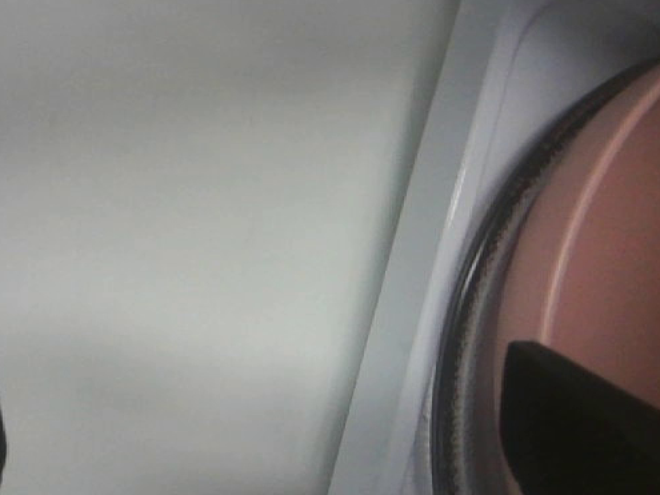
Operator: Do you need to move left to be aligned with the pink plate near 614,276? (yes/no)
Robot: no
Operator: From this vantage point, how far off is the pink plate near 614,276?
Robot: That's 21.6cm.
